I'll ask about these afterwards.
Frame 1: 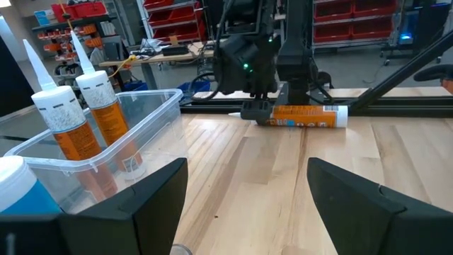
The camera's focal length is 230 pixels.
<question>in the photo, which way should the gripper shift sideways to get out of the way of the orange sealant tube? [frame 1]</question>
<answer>left</answer>
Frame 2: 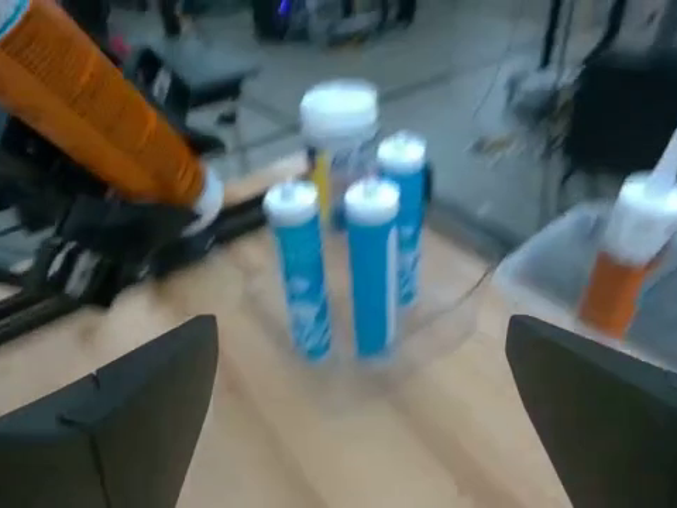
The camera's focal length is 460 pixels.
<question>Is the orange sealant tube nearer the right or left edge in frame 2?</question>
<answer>left</answer>
